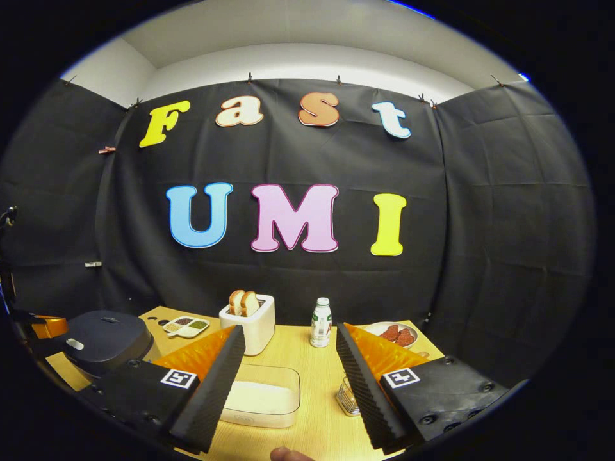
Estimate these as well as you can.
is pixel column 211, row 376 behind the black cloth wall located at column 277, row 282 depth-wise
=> no
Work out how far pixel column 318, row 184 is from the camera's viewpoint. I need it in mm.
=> about 876 mm
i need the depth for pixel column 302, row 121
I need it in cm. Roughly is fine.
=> about 88 cm
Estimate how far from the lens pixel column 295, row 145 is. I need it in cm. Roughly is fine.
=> about 87 cm
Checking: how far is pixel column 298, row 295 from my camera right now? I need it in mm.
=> about 855 mm
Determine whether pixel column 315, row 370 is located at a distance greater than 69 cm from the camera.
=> no
